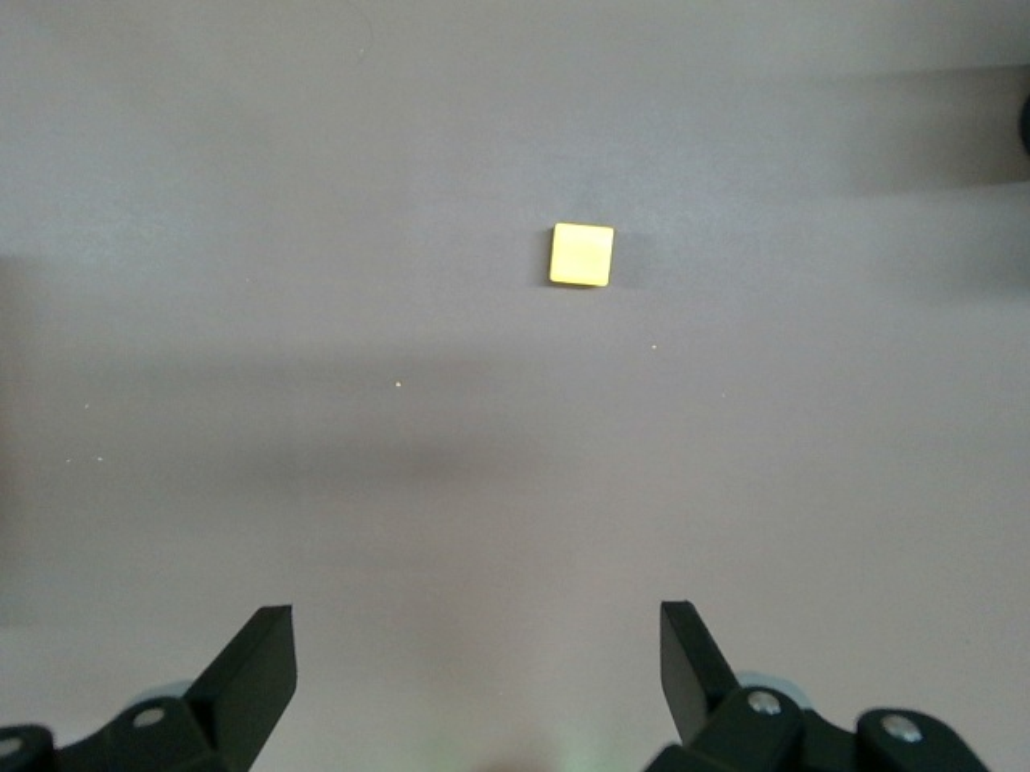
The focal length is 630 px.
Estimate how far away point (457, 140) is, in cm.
56.0
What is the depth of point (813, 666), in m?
0.65
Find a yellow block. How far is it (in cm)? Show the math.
Location: (580, 256)
Edge pixels: (549, 252), (612, 258)
Size in pixels = √((612 − 549)² + (258 − 252)²) = 63 px
Physical size ≈ 5.5 cm
Depth = focal length × physical size ÷ size in pixels = 630 × 5.5 ÷ 63 = 55.0 cm
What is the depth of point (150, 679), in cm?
67.0
